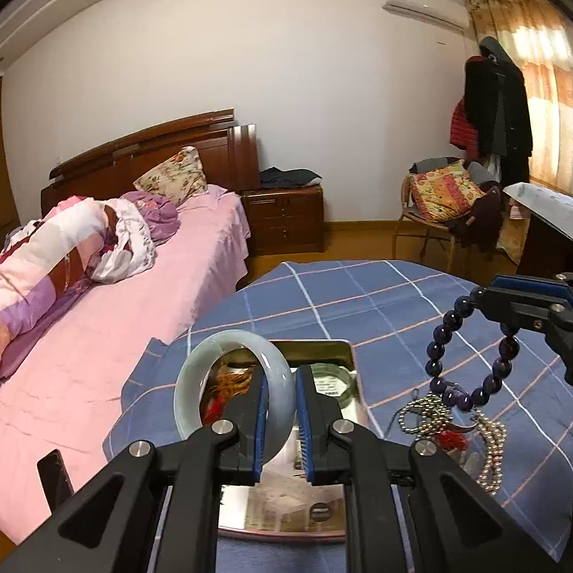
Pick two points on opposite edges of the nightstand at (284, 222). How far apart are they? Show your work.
Real size ≈ 44.6 cm
Endpoints: (281, 188), (287, 253)
Apparent size = sqrt((287 - 281)^2 + (253 - 188)^2) = 65 px
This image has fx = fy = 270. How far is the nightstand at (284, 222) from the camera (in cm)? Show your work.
Distance = focal length * real size / apparent size = 270 * 44.6 / 65 = 185.3 cm
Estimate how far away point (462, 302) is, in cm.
13.6
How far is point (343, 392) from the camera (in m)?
0.26
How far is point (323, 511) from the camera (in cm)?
17.4
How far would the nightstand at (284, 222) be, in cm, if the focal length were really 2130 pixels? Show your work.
Distance = focal length * real size / apparent size = 2130 * 44.6 / 65 = 1461.5 cm
